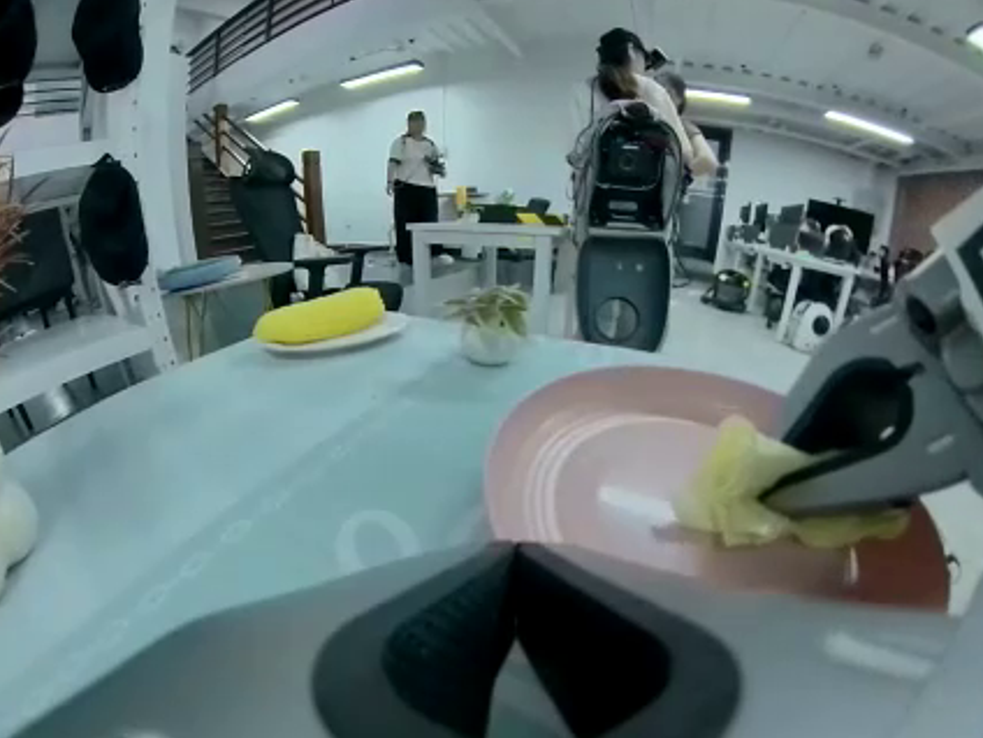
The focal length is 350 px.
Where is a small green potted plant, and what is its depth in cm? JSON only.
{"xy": [494, 316], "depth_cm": 30.9}
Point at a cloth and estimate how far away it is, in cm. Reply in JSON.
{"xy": [747, 465], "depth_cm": 14.6}
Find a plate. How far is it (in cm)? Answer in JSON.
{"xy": [587, 460], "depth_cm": 21.2}
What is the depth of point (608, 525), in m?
0.167
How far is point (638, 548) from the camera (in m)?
0.154
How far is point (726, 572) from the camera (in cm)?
13.8
